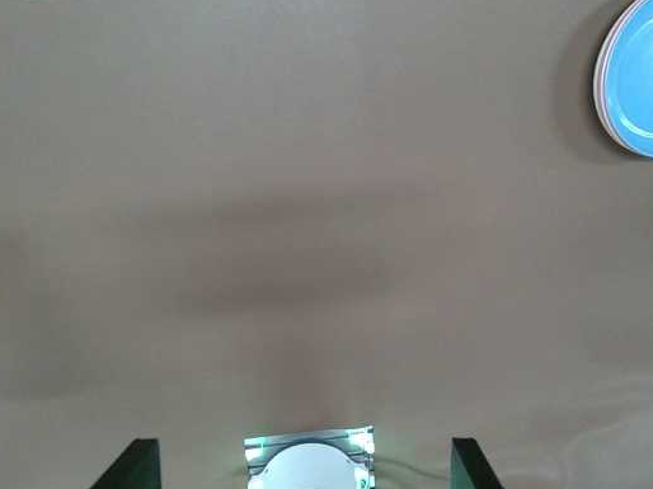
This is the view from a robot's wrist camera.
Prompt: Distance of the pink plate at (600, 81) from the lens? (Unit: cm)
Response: Approximately 58 cm.

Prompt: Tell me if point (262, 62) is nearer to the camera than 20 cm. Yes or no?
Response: No.

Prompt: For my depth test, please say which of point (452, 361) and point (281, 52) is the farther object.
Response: Point (452, 361).

